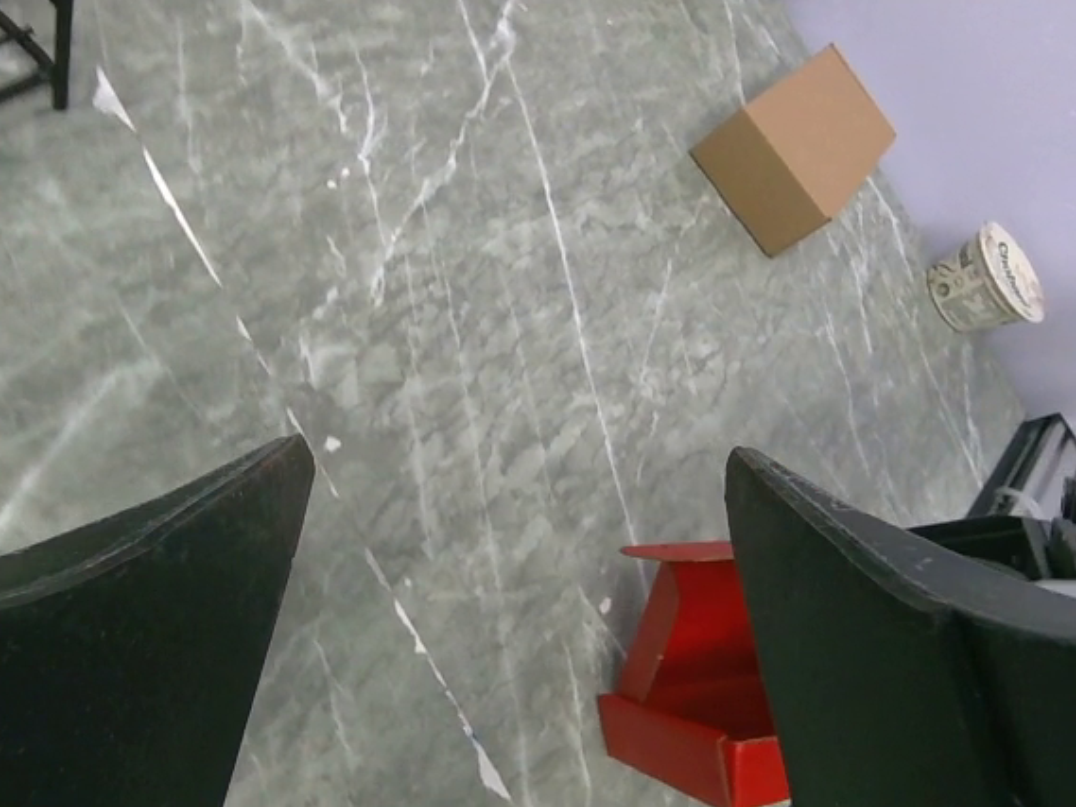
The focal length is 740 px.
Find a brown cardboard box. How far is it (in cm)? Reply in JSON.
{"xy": [793, 157], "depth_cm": 47.5}
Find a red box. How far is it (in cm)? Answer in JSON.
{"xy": [691, 645], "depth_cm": 30.2}
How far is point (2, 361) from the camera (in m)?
0.238
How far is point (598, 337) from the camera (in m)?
0.393
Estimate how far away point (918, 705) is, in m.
0.072
